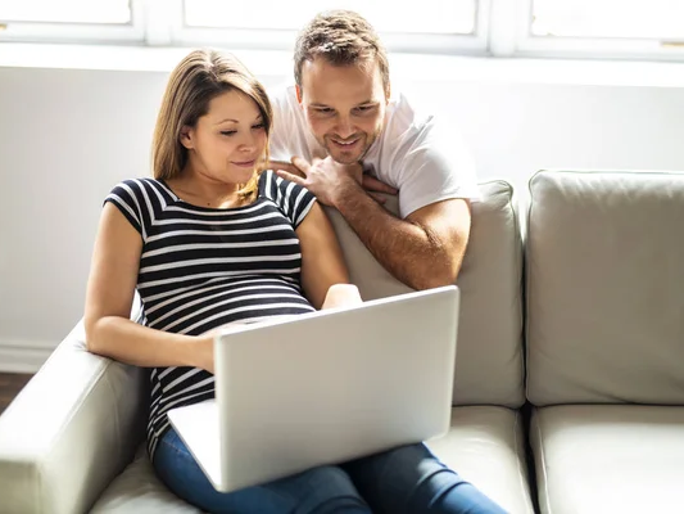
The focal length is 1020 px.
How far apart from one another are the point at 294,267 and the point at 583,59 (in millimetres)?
1203

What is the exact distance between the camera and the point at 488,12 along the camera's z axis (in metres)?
2.70

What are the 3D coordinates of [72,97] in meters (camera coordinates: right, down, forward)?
(-0.69, -0.41, 2.62)

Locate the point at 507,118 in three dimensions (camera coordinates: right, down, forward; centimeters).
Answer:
(41, -34, 253)

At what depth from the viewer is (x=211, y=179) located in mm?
1938

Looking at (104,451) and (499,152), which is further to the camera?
(499,152)

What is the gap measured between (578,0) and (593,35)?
0.33 ft

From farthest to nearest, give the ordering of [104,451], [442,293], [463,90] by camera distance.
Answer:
[463,90], [104,451], [442,293]

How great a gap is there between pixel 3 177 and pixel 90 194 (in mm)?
238

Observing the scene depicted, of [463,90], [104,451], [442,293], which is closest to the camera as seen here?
[442,293]

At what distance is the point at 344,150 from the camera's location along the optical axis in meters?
2.01

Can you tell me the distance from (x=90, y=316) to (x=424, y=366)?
2.07 feet

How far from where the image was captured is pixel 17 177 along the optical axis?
2.71 meters

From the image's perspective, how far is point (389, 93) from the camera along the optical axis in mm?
2046

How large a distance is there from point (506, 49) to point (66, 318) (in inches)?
55.3

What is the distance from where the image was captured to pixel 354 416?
1.47 meters

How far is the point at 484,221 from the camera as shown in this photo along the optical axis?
199 centimetres

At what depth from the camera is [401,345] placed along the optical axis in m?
1.43

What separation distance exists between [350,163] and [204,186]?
297 mm

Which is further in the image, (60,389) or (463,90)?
(463,90)

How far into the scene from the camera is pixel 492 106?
99.4 inches

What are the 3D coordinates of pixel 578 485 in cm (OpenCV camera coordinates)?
(39, 38, 171)

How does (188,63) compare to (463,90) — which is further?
(463,90)
